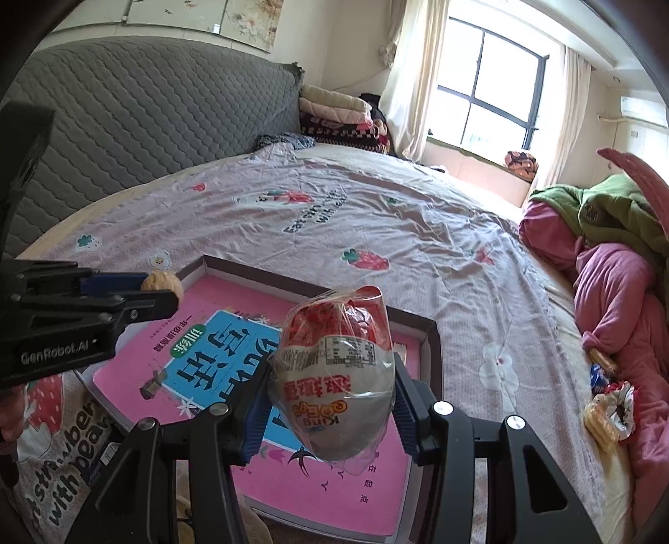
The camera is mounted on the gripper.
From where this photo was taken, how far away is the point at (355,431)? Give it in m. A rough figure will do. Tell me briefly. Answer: The point at (355,431) appears at a camera distance of 0.08 meters.
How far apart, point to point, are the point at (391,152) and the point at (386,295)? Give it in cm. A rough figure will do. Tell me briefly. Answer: Going straight from the point at (391,152) to the point at (386,295) covers 225 centimeters.
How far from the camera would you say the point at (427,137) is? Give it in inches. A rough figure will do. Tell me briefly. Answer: The z-distance from the camera to the point at (427,137) is 86 inches.
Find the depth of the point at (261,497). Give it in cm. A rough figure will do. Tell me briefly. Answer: The camera sees the point at (261,497) at a depth of 13 centimeters.
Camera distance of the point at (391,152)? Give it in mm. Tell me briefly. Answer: The distance between the lens and the point at (391,152) is 2104 millimeters.
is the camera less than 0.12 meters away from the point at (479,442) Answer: Yes
